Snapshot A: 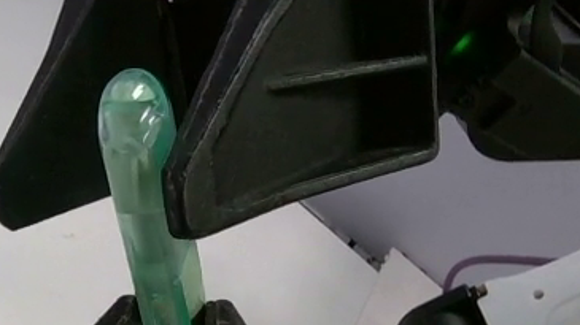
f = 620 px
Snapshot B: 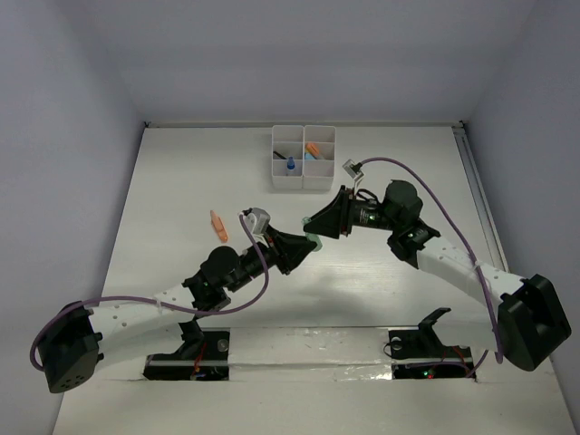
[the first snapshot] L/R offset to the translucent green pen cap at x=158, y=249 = 0.002 metres to the left
